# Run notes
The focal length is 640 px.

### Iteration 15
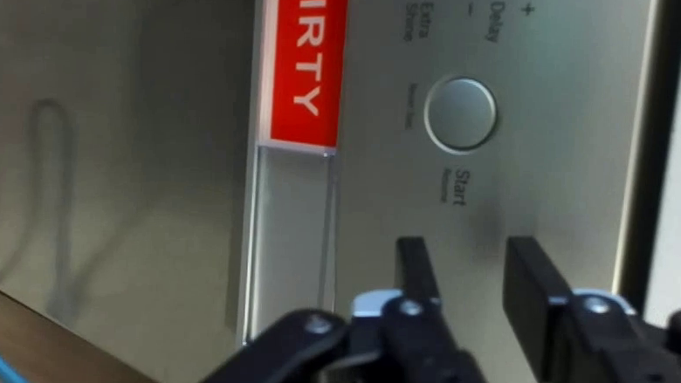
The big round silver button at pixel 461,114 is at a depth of 190 mm.
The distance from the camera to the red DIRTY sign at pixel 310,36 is 232 mm.
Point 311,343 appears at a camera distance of 112 mm.
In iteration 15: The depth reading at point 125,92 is 339 mm.

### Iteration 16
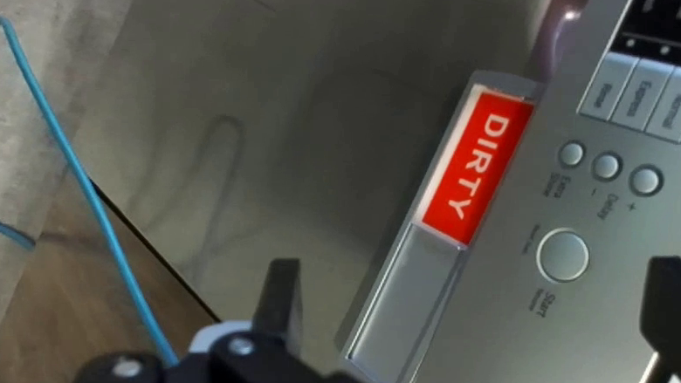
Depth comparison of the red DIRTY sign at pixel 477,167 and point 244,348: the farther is the red DIRTY sign at pixel 477,167.
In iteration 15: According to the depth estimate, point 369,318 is 131 mm from the camera.
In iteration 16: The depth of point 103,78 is 797 mm.
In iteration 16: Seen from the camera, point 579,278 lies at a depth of 266 mm.
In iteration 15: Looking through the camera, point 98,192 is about 363 mm away.
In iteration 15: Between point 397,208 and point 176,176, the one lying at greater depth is point 176,176.
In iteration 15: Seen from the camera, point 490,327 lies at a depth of 191 mm.
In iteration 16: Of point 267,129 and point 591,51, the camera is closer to point 591,51.
